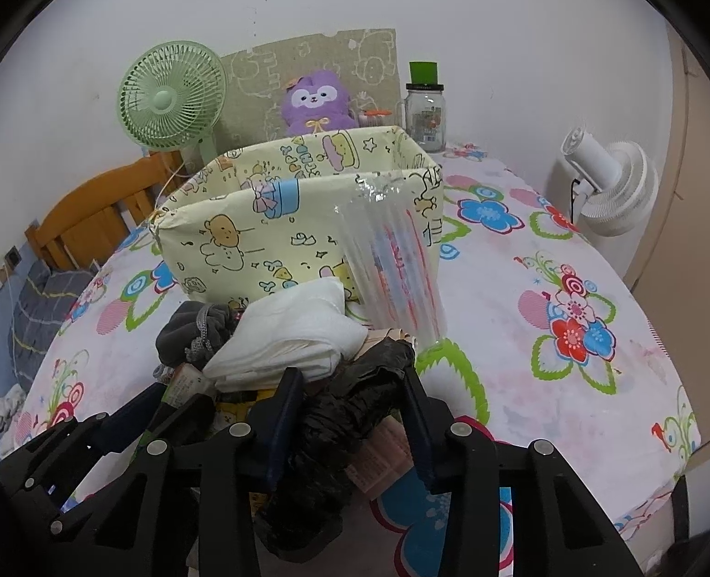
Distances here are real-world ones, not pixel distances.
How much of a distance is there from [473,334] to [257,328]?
13.8 cm

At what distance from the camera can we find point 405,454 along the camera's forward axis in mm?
124

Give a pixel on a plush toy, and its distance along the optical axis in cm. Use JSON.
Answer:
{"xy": [316, 101], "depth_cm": 45.7}

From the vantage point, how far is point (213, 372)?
12.3 centimetres

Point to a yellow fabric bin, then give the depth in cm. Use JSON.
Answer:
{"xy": [269, 232], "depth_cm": 16.4}

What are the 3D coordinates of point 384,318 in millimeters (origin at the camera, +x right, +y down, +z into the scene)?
(16, 16, 155)

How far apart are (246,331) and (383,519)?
118mm

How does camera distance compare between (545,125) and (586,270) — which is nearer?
(586,270)

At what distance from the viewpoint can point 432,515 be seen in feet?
0.33

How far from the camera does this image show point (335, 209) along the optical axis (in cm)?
15.5

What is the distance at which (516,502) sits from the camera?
5.3 centimetres

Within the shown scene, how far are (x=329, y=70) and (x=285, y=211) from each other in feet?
1.80

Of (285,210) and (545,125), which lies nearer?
(285,210)

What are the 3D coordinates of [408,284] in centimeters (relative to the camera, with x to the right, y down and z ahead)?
(2.8, -0.2, 14.8)

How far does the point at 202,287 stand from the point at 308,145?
0.17 meters

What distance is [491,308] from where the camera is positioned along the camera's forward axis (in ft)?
0.64

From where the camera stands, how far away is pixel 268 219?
158 mm

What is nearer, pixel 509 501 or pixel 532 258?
pixel 509 501

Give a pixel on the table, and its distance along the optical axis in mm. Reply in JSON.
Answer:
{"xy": [512, 310], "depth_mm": 191}

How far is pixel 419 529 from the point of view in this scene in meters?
0.10
